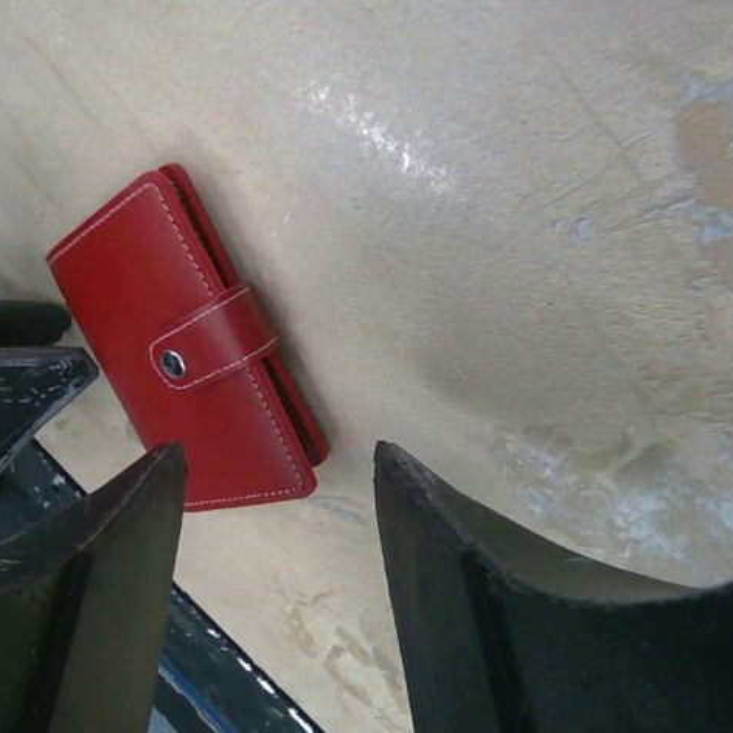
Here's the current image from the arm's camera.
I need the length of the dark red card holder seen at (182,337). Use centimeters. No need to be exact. 10 cm
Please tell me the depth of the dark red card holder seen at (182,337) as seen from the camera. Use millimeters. 180 mm
